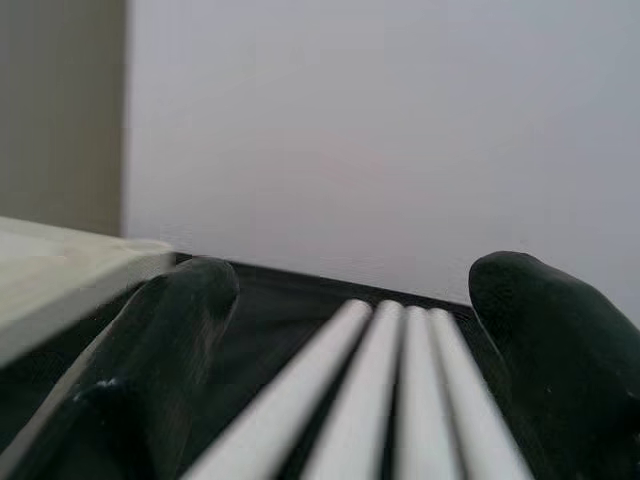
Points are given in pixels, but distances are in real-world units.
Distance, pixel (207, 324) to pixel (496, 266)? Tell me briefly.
The Euclidean distance from pixel (207, 324) to pixel (496, 266) measures 6.4 cm.

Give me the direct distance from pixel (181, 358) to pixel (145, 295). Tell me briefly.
Pixel (181, 358) and pixel (145, 295) sit about 1.3 cm from each other.

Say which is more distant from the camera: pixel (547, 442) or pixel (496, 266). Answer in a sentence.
Between pixel (496, 266) and pixel (547, 442), the one that lies farther from the camera is pixel (496, 266).

